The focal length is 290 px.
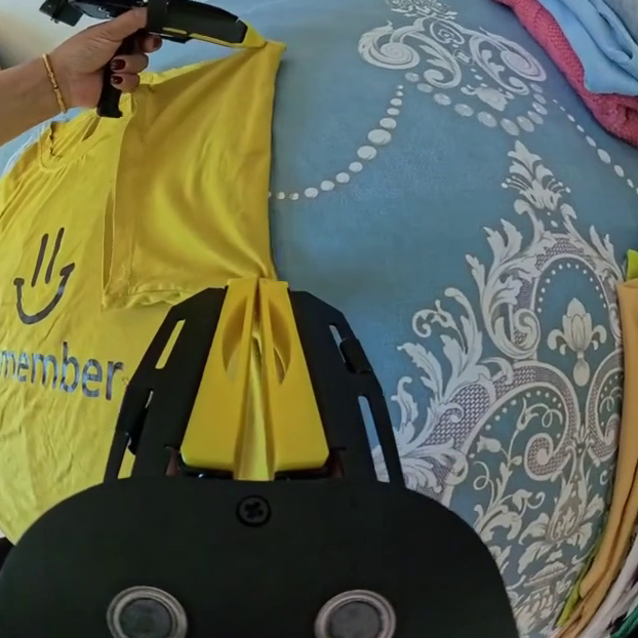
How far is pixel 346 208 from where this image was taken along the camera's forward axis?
0.753 feet

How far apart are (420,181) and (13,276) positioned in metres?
0.546

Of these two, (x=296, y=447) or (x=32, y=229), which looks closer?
(x=296, y=447)

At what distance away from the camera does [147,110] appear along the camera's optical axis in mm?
261

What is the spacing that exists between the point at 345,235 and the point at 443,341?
0.110 meters

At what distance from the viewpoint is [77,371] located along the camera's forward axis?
22.6 centimetres

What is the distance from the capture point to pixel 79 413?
0.218 meters

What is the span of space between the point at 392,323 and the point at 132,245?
24.9 cm

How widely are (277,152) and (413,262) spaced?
0.165 m

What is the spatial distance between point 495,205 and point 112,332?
368 mm

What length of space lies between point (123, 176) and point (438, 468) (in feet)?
1.351

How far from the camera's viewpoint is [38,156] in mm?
299

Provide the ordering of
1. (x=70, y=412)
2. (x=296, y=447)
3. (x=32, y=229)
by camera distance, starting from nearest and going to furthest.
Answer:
(x=296, y=447) → (x=70, y=412) → (x=32, y=229)

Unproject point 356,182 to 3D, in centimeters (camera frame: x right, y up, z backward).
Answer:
(3.6, 11.7, -23.2)

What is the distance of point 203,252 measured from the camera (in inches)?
8.78

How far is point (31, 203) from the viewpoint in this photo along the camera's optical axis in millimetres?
283

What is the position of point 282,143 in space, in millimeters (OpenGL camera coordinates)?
(-30, 173, -249)

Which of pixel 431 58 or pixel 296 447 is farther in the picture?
pixel 431 58

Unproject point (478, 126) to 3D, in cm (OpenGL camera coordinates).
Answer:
(16.8, 17.8, -22.5)

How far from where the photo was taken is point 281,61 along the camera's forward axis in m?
0.271

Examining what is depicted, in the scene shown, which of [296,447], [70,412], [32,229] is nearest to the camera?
[296,447]

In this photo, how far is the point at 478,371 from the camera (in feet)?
0.641
